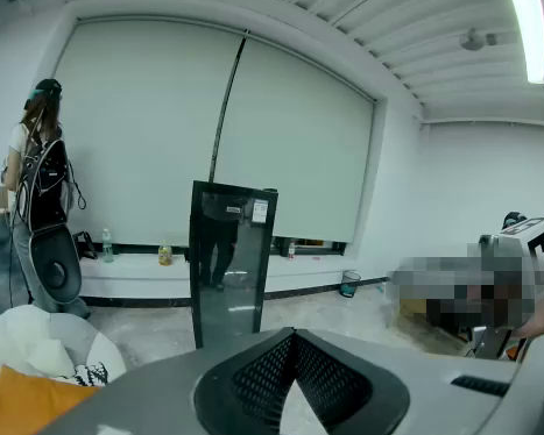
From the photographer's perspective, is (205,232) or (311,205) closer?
(205,232)

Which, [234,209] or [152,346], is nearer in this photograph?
[234,209]

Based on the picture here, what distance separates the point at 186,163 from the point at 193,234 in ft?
3.012

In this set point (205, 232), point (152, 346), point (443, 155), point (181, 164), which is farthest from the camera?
point (443, 155)

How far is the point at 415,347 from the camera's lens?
0.986 m

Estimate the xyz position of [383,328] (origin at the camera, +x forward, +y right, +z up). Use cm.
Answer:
(128.0, 107.4, -106.8)

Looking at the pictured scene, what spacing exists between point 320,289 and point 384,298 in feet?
3.058

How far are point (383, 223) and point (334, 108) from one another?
1.594m

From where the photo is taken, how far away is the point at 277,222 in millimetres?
1804

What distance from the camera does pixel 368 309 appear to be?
5.259 ft

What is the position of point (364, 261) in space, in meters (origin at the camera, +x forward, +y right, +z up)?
(2.094, 1.227, -0.567)

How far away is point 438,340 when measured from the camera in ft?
3.314

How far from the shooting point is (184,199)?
145.5cm

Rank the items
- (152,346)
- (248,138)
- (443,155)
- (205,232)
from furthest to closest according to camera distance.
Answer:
1. (443,155)
2. (248,138)
3. (152,346)
4. (205,232)

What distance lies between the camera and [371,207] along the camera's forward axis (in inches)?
77.74

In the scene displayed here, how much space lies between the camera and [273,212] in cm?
86.6

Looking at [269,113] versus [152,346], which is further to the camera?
[269,113]

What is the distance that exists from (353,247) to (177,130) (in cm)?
228.4

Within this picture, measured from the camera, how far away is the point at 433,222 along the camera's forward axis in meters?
1.923

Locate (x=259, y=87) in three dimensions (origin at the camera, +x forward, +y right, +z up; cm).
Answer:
(152.7, -14.9, 123.7)

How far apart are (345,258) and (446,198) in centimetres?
176.1

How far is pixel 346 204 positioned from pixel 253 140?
1.302m

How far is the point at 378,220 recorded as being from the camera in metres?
2.055
